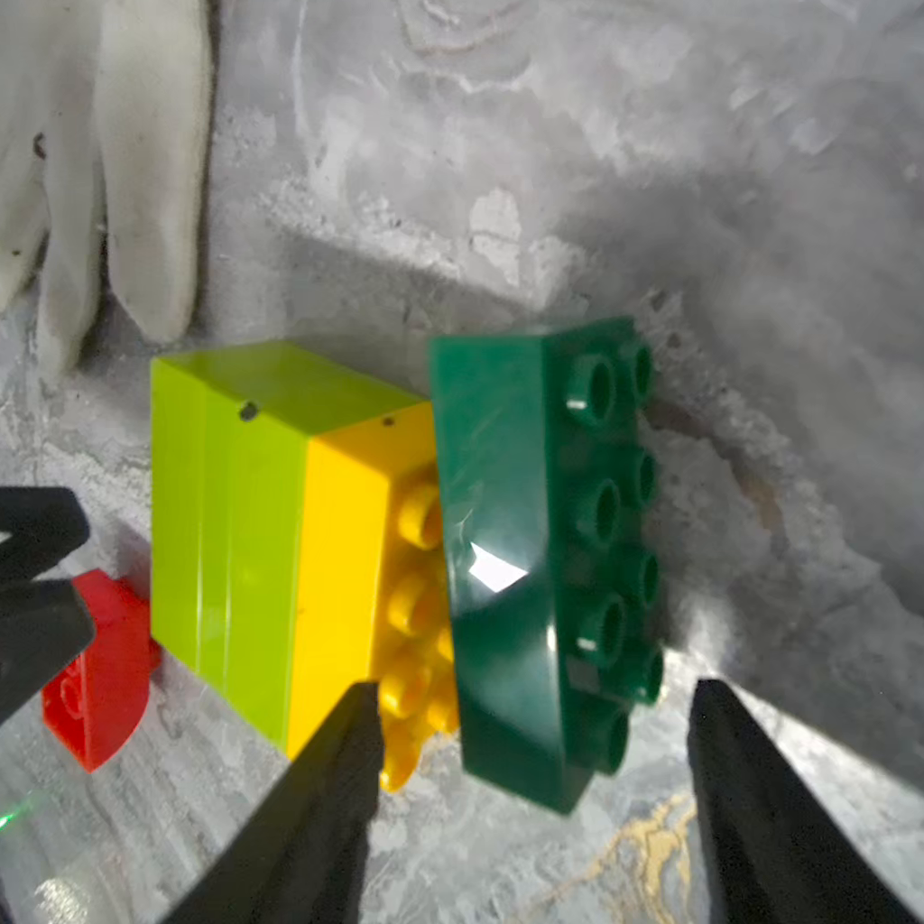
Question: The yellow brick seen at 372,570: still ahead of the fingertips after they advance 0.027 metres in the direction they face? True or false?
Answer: false

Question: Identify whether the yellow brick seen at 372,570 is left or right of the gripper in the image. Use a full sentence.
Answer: To grasp the yellow brick seen at 372,570, the jaws have to slide left.

